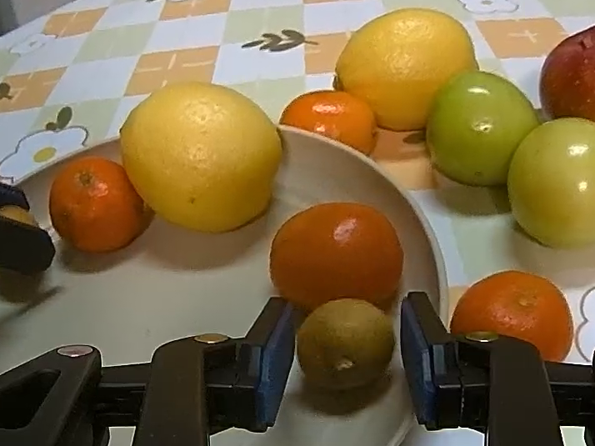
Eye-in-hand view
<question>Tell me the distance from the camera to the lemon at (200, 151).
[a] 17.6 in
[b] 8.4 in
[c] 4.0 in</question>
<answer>[b] 8.4 in</answer>
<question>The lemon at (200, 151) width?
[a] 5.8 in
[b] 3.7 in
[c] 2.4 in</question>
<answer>[c] 2.4 in</answer>
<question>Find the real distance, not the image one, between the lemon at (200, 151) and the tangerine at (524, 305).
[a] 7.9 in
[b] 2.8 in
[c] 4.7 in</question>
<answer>[c] 4.7 in</answer>
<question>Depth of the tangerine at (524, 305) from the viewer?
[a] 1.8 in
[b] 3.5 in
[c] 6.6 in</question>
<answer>[c] 6.6 in</answer>
